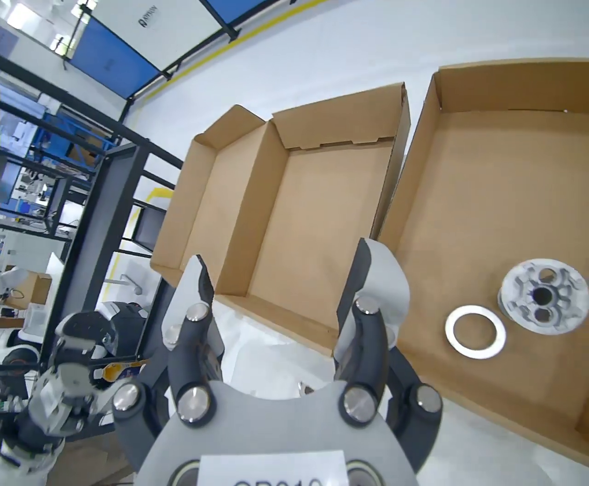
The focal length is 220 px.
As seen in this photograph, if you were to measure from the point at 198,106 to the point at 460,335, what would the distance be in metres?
2.347

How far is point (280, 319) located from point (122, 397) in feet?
0.816

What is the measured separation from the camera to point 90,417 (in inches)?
8.70

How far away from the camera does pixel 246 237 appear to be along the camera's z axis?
0.386m

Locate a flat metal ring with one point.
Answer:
[476,331]

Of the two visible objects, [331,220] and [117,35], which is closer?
[331,220]

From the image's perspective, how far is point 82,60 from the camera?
2.548 m

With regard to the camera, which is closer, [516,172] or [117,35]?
[516,172]

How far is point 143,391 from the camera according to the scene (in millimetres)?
69

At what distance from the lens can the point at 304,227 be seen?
365 mm

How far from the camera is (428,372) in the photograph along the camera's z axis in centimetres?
20.9

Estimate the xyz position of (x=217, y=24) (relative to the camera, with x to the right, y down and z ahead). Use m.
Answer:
(-0.672, -1.959, 1.865)

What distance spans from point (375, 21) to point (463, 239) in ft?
4.463

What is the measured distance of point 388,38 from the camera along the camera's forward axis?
3.088 ft

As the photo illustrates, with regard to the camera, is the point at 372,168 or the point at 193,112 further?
the point at 193,112

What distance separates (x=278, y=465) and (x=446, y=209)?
11.65 inches

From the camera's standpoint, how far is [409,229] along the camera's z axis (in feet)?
0.910

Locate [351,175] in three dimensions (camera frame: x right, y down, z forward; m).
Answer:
(0.091, -0.098, 0.336)
